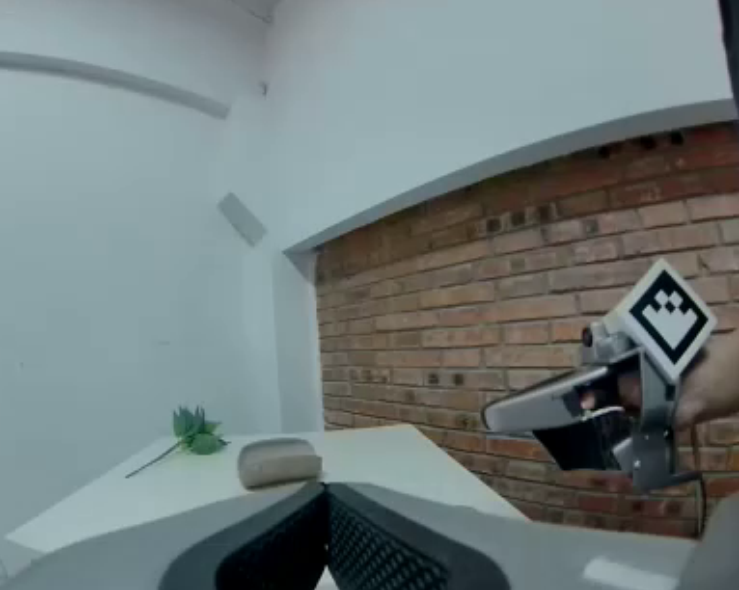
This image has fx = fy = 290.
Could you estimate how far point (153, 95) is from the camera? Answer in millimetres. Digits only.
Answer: 957
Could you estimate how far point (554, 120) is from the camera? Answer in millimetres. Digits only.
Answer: 569
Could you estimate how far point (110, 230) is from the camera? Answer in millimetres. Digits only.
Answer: 779
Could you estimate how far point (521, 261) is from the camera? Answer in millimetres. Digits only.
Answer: 738
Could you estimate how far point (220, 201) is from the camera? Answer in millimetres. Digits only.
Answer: 1091
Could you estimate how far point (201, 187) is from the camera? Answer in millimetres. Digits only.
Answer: 1075
